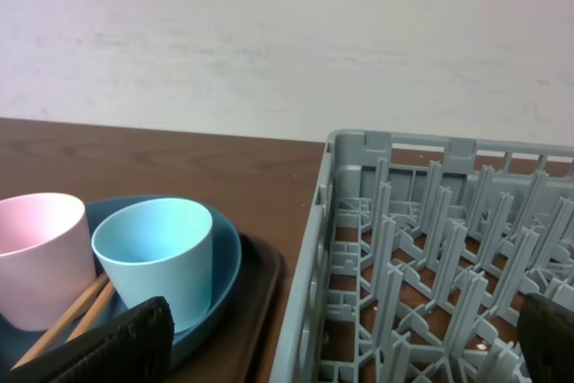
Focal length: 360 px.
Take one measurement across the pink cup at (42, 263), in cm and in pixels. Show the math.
True size ≈ 10.1 cm
Endpoints: (42, 193), (42, 329)
Size in the image = 329 − 193 = 136 px
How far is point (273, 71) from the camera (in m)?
0.565
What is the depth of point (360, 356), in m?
0.255
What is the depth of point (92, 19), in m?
0.543
